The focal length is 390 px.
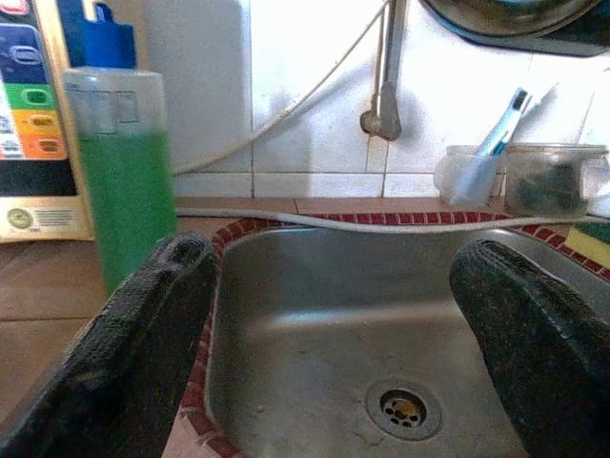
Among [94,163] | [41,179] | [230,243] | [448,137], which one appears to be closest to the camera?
[94,163]

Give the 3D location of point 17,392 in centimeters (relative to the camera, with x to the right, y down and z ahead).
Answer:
(-16.5, 9.5, 21.8)

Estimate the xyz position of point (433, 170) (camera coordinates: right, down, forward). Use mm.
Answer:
(181, -81, 560)

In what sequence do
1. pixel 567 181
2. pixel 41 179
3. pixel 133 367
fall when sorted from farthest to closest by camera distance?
pixel 567 181, pixel 41 179, pixel 133 367

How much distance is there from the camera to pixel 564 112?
55.3 centimetres

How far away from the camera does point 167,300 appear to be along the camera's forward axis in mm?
72

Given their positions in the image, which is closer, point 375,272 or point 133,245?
point 133,245

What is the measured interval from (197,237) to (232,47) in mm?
425

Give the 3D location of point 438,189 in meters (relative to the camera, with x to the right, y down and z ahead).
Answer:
(0.187, -0.053, 0.552)

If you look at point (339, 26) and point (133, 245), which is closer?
point (133, 245)

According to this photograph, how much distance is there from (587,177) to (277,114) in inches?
15.55

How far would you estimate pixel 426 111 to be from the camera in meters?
0.525

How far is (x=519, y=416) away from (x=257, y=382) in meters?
0.391

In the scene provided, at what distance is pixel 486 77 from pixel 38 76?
507 millimetres

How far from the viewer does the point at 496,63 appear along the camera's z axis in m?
0.513

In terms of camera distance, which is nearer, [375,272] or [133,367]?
[133,367]

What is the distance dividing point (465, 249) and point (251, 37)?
0.438 m

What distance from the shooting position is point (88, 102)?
0.231m

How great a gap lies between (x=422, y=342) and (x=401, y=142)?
273mm

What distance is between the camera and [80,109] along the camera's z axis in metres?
0.233

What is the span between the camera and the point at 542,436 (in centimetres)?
6.9

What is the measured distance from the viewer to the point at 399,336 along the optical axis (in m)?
0.519

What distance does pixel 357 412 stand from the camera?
0.414 m
